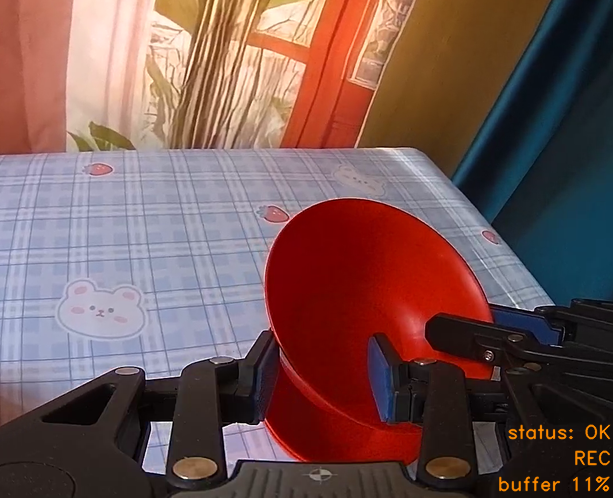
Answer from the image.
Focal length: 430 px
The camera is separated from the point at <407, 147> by 649 millimeters.
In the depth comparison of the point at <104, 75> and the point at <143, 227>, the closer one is the point at <143, 227>.
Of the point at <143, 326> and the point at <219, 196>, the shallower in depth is the point at <143, 326>.
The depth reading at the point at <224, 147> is 532 millimeters.
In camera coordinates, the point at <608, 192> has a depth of 384 millimeters.
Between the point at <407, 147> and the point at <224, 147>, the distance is 290 millimeters.
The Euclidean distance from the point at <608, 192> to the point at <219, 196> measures 409 millimeters.
